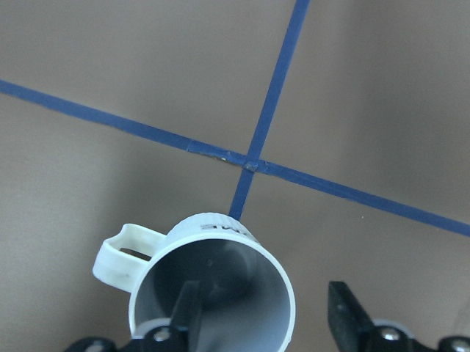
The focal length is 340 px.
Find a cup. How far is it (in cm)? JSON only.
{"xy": [209, 249], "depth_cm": 26.9}
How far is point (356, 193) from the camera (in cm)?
29.3
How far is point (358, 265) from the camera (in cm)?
29.6
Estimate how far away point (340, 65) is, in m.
0.287
